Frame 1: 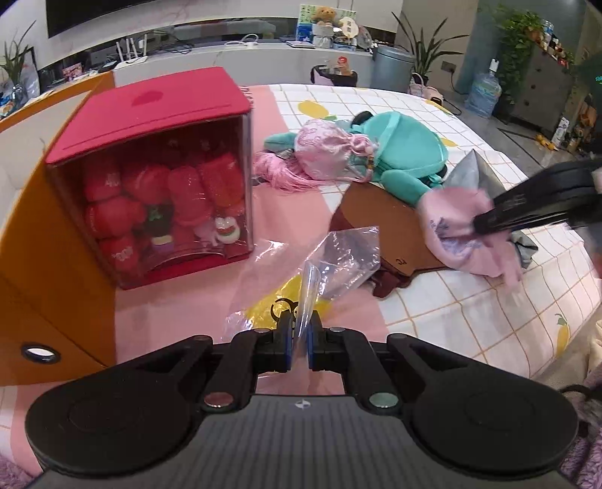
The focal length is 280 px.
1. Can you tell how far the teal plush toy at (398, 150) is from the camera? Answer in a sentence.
In camera coordinates, the teal plush toy at (398, 150) has a depth of 27.6 centimetres.
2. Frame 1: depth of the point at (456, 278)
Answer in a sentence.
By my estimate, the point at (456, 278) is 21.1 centimetres from the camera.
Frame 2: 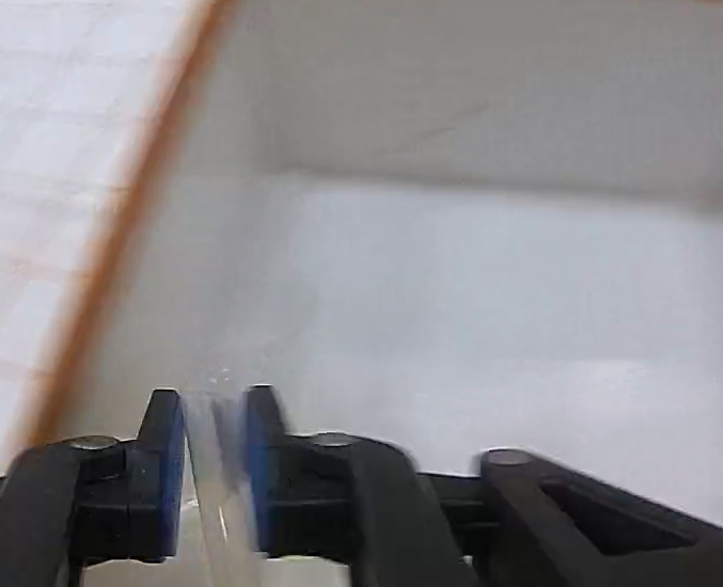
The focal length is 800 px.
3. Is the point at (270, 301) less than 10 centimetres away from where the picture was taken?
no
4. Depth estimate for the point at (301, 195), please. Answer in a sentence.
From the viewpoint of this photo, the point at (301, 195) is 31.6 centimetres away.
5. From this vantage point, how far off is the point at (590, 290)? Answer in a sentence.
The point at (590, 290) lies at roughly 28.7 centimetres from the camera.
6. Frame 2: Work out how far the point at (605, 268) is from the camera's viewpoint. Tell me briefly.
The depth of the point at (605, 268) is 29.3 centimetres.
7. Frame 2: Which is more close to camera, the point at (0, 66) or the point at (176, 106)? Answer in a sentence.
Measured from the camera, the closer of the point at (0, 66) and the point at (176, 106) is the point at (176, 106).
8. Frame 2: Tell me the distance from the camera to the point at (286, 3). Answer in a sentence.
By my estimate, the point at (286, 3) is 26.6 centimetres from the camera.
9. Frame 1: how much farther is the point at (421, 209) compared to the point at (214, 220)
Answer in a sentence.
Relative to the camera, the point at (421, 209) is deeper than the point at (214, 220) by 6.4 centimetres.
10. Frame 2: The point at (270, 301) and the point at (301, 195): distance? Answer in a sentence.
Taking depth into account, the point at (270, 301) and the point at (301, 195) are 5.3 centimetres apart.
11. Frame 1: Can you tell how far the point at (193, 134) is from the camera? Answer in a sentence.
The camera's distance to the point at (193, 134) comes out to 13.0 centimetres.
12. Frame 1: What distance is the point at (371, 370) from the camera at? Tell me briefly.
The depth of the point at (371, 370) is 7.4 centimetres.
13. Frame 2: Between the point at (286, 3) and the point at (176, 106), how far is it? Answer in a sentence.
Measured point to point, the point at (176, 106) and the point at (286, 3) are 8.5 centimetres apart.
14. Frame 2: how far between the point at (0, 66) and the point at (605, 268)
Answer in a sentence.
Measured in 3D, the distance from the point at (0, 66) to the point at (605, 268) is 31.8 centimetres.
